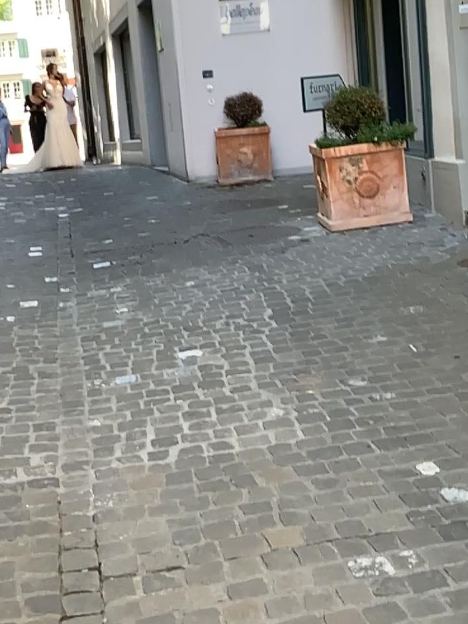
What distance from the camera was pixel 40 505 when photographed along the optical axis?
326 cm

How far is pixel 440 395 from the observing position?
3.84 metres

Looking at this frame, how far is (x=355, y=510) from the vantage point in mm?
3030

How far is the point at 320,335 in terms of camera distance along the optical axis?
15.4ft

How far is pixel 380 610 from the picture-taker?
2518 millimetres

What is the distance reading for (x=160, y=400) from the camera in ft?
13.4

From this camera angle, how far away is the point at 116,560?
9.47 feet

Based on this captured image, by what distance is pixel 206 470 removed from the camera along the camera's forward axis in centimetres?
340

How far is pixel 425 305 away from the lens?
5011mm
